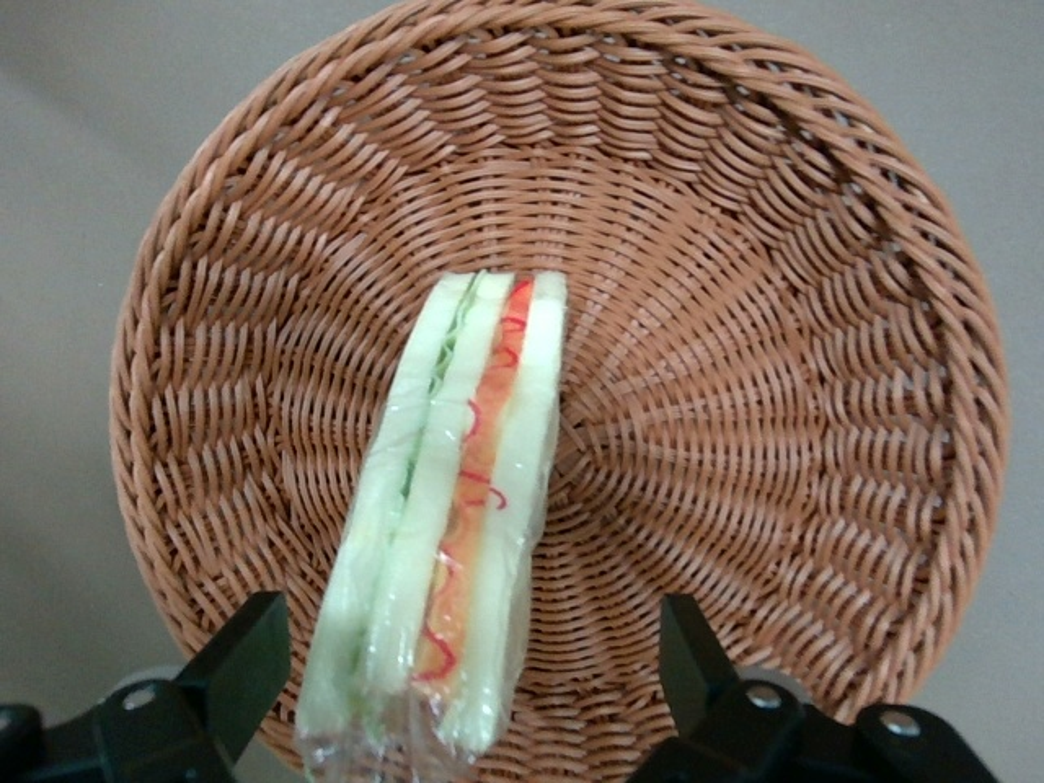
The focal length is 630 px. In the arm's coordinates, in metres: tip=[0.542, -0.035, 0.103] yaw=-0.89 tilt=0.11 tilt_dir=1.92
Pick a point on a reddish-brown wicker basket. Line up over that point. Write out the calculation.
Reddish-brown wicker basket: pixel (765, 294)
Going straight down, the gripper lands at: (479, 602)
Offset right in the picture ≈ 0.092 m
Offset up in the picture ≈ 0.081 m
Picture right, in the arm's axes = (cos(yaw), sin(yaw)) = (cos(-0.89), sin(-0.89)) = (0.629, -0.777)
Picture up, in the arm's axes = (-sin(yaw), cos(yaw)) = (0.777, 0.629)
Move = offset right · picture right + offset up · picture up = 0.092 · (0.629, -0.777) + 0.081 · (0.777, 0.629) = (0.121, -0.021) m
Target = tip + move = (0.542, -0.035) + (0.121, -0.021) = (0.663, -0.056) m
Length of the move = √(0.121² + (-0.021)²) = 0.123 m
Already lined up (within 0.02 m)? 0.123 ≥ 0.02, so no
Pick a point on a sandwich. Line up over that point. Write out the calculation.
Sandwich: pixel (465, 522)
Going straight down, the gripper lands at: (479, 602)
Offset right in the picture ≈ -0.004 m
Offset up in the picture ≈ 0.020 m
Picture right, in the arm's axes = (cos(yaw), sin(yaw)) = (cos(-0.89), sin(-0.89)) = (0.629, -0.777)
Picture up, in the arm's axes = (-sin(yaw), cos(yaw)) = (0.777, 0.629)
Move = offset right · picture right + offset up · picture up = -0.004 · (0.629, -0.777) + 0.020 · (0.777, 0.629) = (0.013, 0.016) m
Target = tip + move = (0.542, -0.035) + (0.013, 0.016) = (0.555, -0.019) m
Length of the move = √(0.013² + 0.016²) = 0.021 m
Already lined up (within 0.02 m)? 0.021 ≥ 0.02, so no
